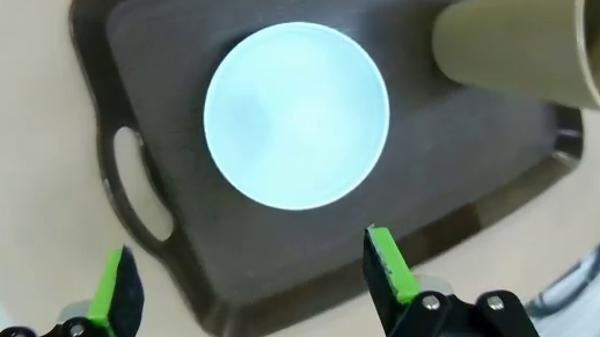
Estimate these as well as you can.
Question: With 12 o'clock as straight ahead, which is closer to the direction of the brown cup for a viewer at the camera looking where it looks: 9 o'clock or 3 o'clock?
Answer: 3 o'clock

Question: Turning the image 90 degrees clockwise, in which half would the brown cup land, bottom or top?
Answer: bottom

